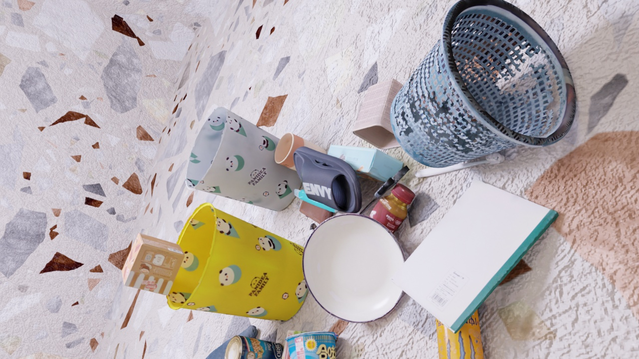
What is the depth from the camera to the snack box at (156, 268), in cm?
96.7
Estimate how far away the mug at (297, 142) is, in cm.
115.2
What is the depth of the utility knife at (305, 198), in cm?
103.4
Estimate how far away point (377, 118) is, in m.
0.875
